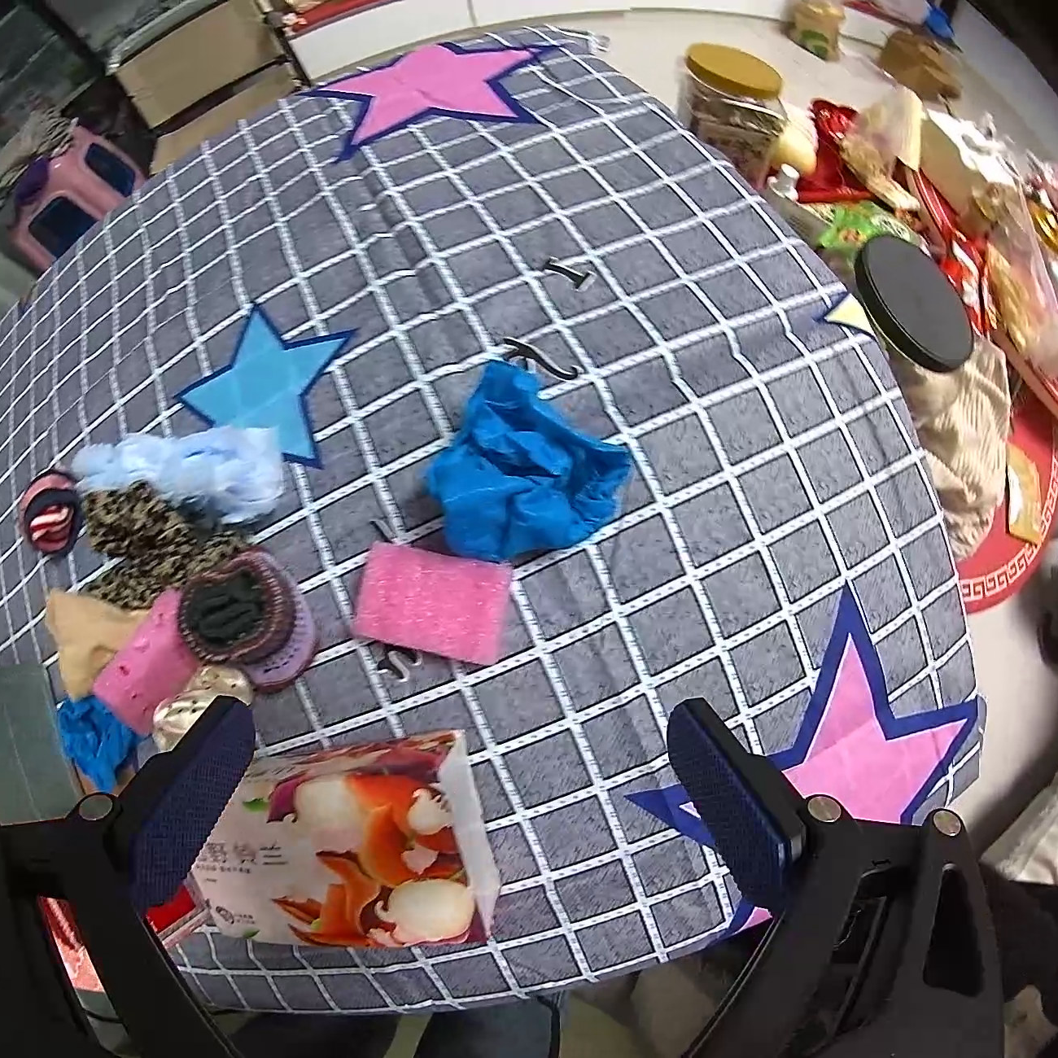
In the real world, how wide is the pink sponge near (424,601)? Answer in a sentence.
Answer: The width of the pink sponge near (424,601) is 45mm.
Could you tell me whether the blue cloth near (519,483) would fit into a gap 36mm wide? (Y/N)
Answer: N
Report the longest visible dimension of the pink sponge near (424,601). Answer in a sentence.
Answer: Physically, the pink sponge near (424,601) is about 69mm in length.
